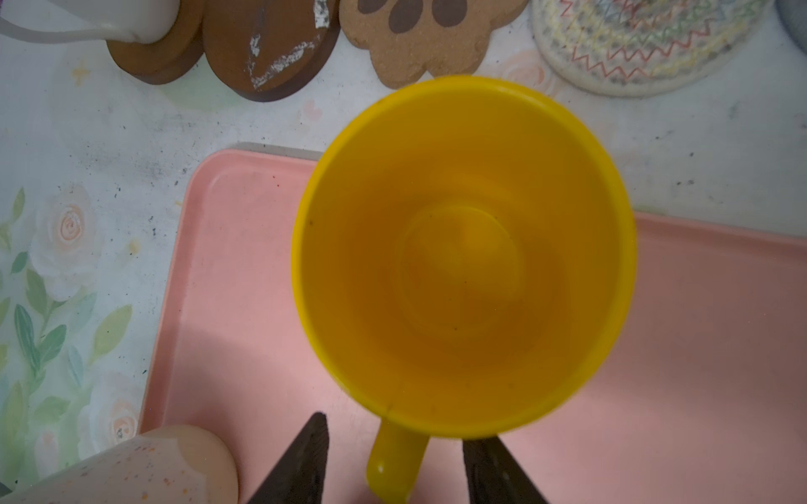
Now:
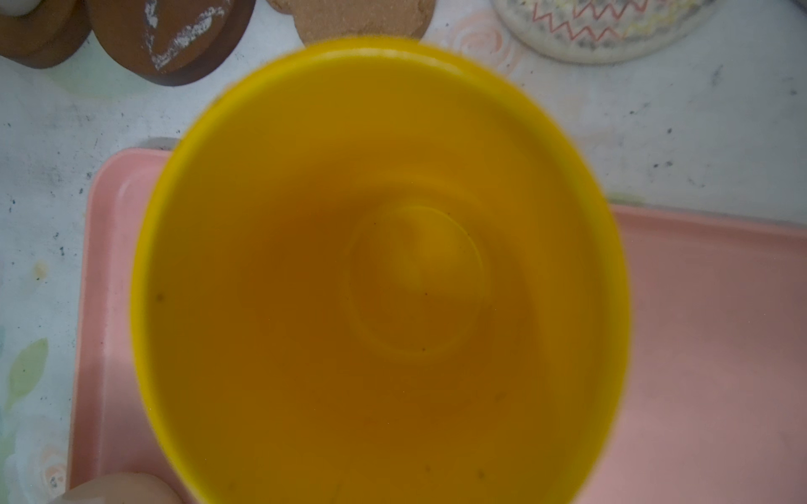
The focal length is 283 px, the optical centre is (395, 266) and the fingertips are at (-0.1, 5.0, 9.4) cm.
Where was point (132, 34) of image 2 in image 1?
[237, 60]
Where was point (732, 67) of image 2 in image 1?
[748, 104]
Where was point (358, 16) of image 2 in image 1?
[424, 52]
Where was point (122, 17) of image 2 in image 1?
[230, 48]
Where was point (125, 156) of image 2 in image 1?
[221, 154]
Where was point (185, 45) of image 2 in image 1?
[279, 70]
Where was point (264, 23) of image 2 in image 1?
[343, 55]
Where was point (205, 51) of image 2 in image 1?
[295, 76]
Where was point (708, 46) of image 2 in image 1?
[726, 86]
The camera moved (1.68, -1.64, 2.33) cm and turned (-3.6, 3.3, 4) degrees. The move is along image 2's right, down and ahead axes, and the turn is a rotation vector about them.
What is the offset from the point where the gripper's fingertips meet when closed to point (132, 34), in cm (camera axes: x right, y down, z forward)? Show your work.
In image 1: (237, 60)
Lens distortion: small
Without the rotation = (237, 60) rotated by (3.6, -3.3, -4) degrees = (190, 36)
Disparity in x = 190 - 132 = 58 px
Pixels from centre = 190 - 395 = -205 px
Depth = (focal length * move right - pixels from centre * move ahead) / disparity = (283 * 1.68 - (-205) * 2.33) / 58 = (475.44 - (-477.65)) / 58 = 953.09 / 58 = 16.4 cm
Right of the camera ~ -15.2 cm
Down from the camera ~ -12.6 cm
From the fingertips = (right, down, depth) - fingertips = (-15.2, -12.6, 16.4) - (-0.1, 5.0, 9.4) = (-15.1, -17.6, 7.0) cm
Between the fingers? no
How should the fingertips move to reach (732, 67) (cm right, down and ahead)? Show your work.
In image 1: (748, 104)
Lens distortion: small
Without the rotation = (748, 104) rotated by (3.6, -3.3, -4) degrees = (710, 68)
Disparity in x = 710 - 732 = -22 px
Pixels from centre = 710 - 395 = 315 px
Depth = (focal length * move right - pixels from centre * move ahead) / disparity = (283 * 1.68 - 315 * 2.33) / (-22) = (475.44 - 733.95) / (-22) = -258.51 / (-22) = 11.8 cm
Right of the camera ~ 14.0 cm
Down from the camera ~ -7.8 cm
From the fingertips = (right, down, depth) - fingertips = (14.0, -7.8, 11.8) - (-0.1, 5.0, 9.4) = (14.1, -12.8, 2.4) cm
Between the fingers? no
